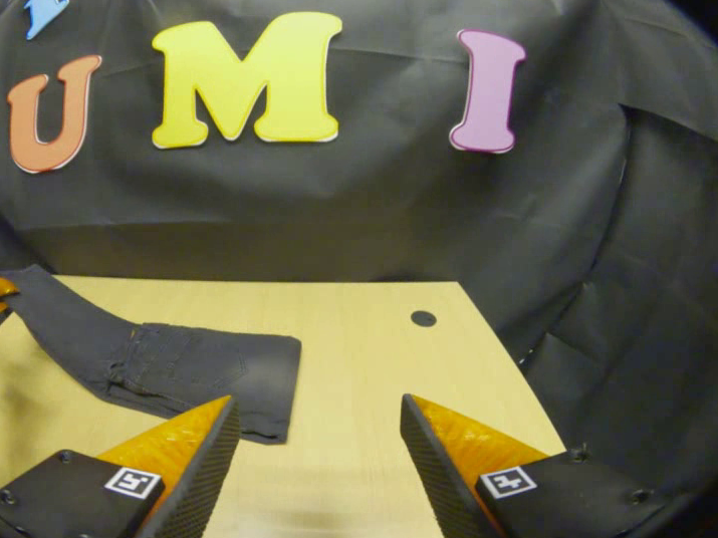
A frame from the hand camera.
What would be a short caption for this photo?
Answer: Robot gripper facing dark garment on table
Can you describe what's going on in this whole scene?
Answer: A dark pair of folded pants or jeans lies on a light wooden table, with one end raised at the left edge by something orange. Two gripper fingers with orange tips and black-and-white markers reach in from the bottom. Behind the table is a black backdrop decorated with colorful letters, including an orange U, a yellow M and a purple I.
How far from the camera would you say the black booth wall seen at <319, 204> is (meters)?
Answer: It's roughly 0.641 m from the lens.
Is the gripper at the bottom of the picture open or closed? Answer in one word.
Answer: Open
